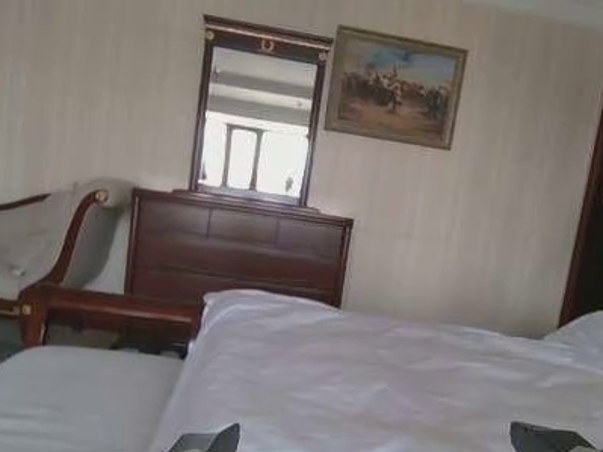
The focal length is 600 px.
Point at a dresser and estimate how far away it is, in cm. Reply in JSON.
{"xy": [198, 244], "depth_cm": 313.5}
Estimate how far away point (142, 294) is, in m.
3.138
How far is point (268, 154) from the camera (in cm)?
353.3
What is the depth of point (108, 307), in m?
1.651
